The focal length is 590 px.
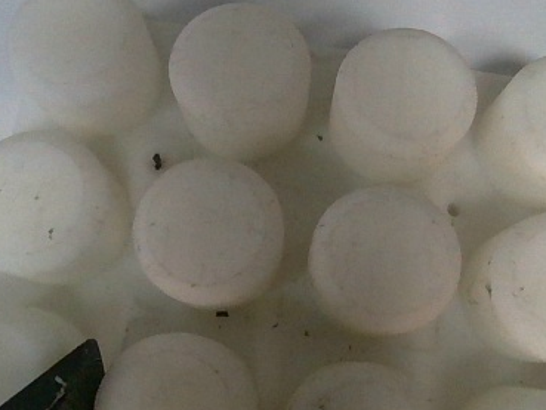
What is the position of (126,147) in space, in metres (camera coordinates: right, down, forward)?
(-0.029, -0.011, 0.116)

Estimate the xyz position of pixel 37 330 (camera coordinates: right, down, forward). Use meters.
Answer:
(-0.039, 0.021, 0.097)

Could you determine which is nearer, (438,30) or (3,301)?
(3,301)

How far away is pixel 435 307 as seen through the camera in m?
0.096

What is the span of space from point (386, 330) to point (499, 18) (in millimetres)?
81

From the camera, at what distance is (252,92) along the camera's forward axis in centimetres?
10.3

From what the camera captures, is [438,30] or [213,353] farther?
[438,30]

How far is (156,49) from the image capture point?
0.376ft

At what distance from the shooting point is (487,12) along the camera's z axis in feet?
0.442

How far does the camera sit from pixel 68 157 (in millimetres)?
103

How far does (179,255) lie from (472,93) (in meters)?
0.059

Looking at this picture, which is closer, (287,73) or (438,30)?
(287,73)

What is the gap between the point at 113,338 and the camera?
10.8 cm

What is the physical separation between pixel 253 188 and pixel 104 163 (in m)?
0.034

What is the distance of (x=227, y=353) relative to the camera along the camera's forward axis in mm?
93

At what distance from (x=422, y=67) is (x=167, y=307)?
2.50 inches

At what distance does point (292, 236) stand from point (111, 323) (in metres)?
0.037

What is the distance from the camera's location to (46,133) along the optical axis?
0.106m

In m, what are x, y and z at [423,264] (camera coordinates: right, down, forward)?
(0.025, 0.010, 0.097)

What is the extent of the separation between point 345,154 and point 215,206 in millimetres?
29

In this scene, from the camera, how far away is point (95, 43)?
4.15 inches
